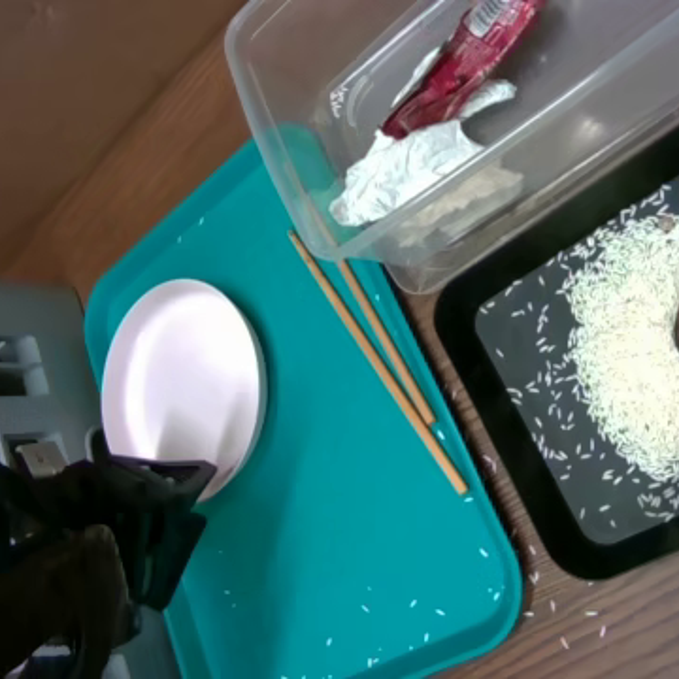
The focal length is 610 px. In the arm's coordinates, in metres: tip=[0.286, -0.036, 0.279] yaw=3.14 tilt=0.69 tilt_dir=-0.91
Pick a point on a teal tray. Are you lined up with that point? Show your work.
Teal tray: pixel (351, 578)
Spot straight below the gripper: (640, 440)
Offset right in the picture ≈ -0.194 m
Offset up in the picture ≈ -0.102 m
Picture right, in the arm's axes = (cos(yaw), sin(yaw)) = (cos(3.14), sin(3.14)) = (-1.000, 0.002)
Picture up, in the arm's axes = (-sin(yaw), cos(yaw)) = (-0.002, -1.000)
Move = offset right × picture right + offset up × picture up = -0.194 × (-1.000, 0.002) + (-0.102) × (-0.002, -1.000) = (0.194, 0.102) m
Goal = tip + move = (0.286, -0.036) + (0.194, 0.102) = (0.480, 0.066) m
Length of the move = √(0.194² + 0.102²) = 0.219 m
Lined up (within 0.02 m)? 0.219 ≥ 0.02, so no
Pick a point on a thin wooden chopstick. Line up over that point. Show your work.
Thin wooden chopstick: pixel (440, 451)
Spot straight below the gripper: (640, 440)
Offset right in the picture ≈ -0.123 m
Offset up in the picture ≈ -0.011 m
Picture right, in the arm's axes = (cos(yaw), sin(yaw)) = (cos(3.14), sin(3.14)) = (-1.000, 0.002)
Picture up, in the arm's axes = (-sin(yaw), cos(yaw)) = (-0.002, -1.000)
Move = offset right × picture right + offset up × picture up = -0.123 × (-1.000, 0.002) + (-0.011) × (-0.002, -1.000) = (0.123, 0.011) m
Goal = tip + move = (0.286, -0.036) + (0.123, 0.011) = (0.409, -0.025) m
Length of the move = √(0.123² + 0.011²) = 0.123 m
Lined up before moving (within 0.02 m)? 0.123 ≥ 0.02, so no
